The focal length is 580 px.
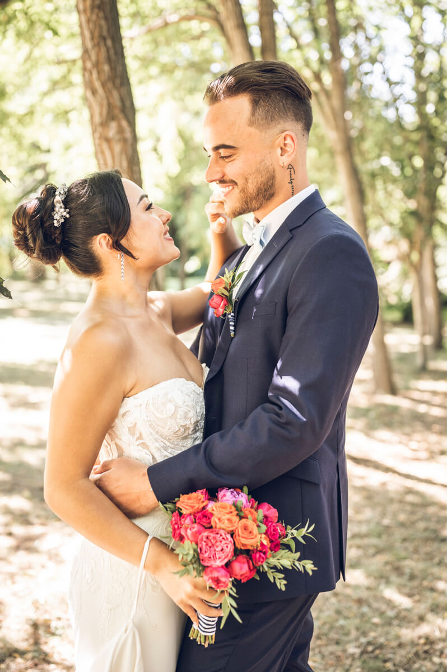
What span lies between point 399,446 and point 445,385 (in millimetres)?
3811

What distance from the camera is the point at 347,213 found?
9273 millimetres

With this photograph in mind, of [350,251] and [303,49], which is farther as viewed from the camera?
[303,49]

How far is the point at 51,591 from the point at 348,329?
373 cm

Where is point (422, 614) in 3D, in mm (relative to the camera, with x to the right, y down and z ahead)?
(1444, 2022, 4188)

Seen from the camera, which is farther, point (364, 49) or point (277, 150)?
point (364, 49)

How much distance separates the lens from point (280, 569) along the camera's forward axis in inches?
83.5

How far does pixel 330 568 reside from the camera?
213 cm

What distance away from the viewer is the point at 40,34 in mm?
6441

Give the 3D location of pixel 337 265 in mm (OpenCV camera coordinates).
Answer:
(395, -244, 1998)

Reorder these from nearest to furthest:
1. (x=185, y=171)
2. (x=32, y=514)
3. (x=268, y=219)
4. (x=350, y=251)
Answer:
(x=350, y=251), (x=268, y=219), (x=32, y=514), (x=185, y=171)

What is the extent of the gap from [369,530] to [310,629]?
10.7 ft

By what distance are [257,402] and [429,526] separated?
14.1 feet

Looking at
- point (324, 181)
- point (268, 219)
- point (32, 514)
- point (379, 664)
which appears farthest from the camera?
point (324, 181)

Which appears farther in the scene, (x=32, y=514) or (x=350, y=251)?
(x=32, y=514)

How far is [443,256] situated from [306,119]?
21753mm

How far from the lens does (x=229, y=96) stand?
242cm

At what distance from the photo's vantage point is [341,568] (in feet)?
7.78

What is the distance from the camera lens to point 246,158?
2387 millimetres

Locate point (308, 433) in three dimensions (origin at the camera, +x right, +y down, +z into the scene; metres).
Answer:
(0.28, 0.32, 1.92)

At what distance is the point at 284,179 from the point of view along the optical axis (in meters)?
2.42

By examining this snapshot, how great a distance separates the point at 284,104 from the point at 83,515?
71.6 inches

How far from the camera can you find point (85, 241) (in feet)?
8.18
